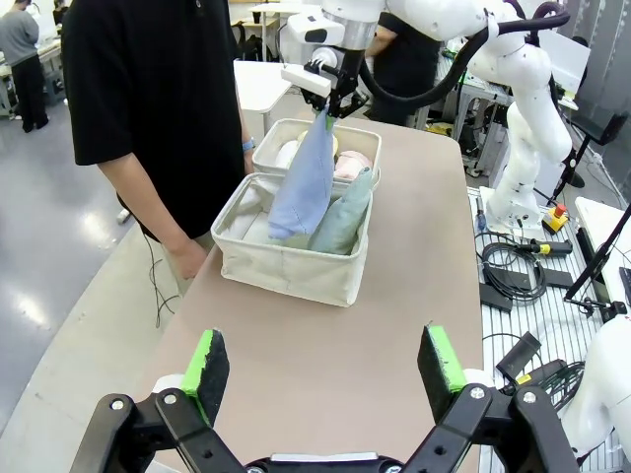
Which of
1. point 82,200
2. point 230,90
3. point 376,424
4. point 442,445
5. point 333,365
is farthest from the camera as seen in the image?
point 82,200

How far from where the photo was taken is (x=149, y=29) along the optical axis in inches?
20.16

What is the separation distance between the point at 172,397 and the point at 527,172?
1143mm

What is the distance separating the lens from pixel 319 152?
61.8cm

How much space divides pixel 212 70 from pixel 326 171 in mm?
330

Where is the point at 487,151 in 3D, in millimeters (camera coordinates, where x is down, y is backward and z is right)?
(-675, -2452, 1328)

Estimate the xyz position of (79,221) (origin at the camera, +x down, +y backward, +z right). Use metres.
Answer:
(-0.126, -2.087, -1.609)

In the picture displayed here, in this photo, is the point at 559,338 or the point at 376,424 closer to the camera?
the point at 376,424

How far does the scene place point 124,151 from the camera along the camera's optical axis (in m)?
0.581

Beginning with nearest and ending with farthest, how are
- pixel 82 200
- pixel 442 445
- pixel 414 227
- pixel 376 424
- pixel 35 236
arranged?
pixel 442 445 → pixel 376 424 → pixel 414 227 → pixel 35 236 → pixel 82 200

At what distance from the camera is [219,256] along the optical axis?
755mm

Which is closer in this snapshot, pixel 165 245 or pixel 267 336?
pixel 267 336

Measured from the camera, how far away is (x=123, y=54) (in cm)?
51.1

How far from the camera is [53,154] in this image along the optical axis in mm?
2667

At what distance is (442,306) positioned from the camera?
69.2cm

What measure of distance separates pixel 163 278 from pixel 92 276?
1.538 feet

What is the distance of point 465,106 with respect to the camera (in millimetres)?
2189

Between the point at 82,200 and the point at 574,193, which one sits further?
the point at 574,193

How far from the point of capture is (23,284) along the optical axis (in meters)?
1.690

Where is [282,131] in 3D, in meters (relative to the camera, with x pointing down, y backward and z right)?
(-0.292, -0.932, -0.084)

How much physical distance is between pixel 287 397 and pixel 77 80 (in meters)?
0.650

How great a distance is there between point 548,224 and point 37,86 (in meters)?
4.461

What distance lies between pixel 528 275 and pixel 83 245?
2.330 meters
